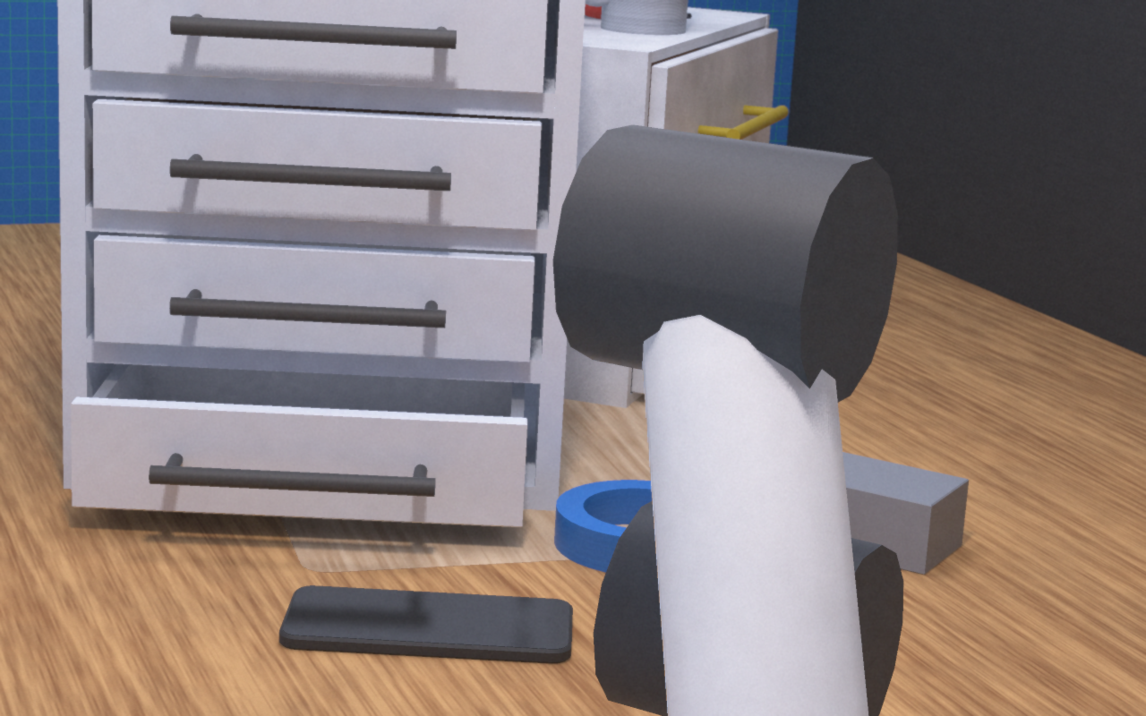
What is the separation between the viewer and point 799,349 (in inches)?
28.10

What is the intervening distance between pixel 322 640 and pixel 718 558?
0.437 meters

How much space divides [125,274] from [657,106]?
43.3cm

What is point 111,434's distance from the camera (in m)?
1.231

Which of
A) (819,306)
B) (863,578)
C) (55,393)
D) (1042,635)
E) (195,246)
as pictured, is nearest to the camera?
(819,306)

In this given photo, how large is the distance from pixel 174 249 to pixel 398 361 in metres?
0.155

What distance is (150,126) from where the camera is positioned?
1.252 meters

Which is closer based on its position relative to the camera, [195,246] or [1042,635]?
[1042,635]

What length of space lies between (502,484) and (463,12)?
28.3cm

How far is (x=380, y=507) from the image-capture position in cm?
124.5

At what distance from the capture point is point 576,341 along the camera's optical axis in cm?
77.0

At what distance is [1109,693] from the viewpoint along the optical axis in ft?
3.609

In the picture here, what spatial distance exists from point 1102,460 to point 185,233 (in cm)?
67.7

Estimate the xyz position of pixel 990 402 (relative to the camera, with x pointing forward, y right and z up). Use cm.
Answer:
(163.5, 32.9, -3.5)

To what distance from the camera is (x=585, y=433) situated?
149.6 centimetres

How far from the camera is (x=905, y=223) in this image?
2153mm

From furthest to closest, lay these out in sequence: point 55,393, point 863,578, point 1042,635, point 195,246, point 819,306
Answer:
point 55,393 > point 195,246 > point 1042,635 > point 863,578 > point 819,306

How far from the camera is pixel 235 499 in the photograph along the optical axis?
1243 mm

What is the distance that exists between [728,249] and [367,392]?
0.729 metres

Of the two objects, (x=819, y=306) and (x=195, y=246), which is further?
(x=195, y=246)

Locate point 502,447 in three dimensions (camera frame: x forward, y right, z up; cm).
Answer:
(123.7, -4.2, -5.4)

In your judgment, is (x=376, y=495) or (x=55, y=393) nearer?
(x=376, y=495)

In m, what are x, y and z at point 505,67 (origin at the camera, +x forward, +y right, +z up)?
(1.245, -0.041, 0.174)
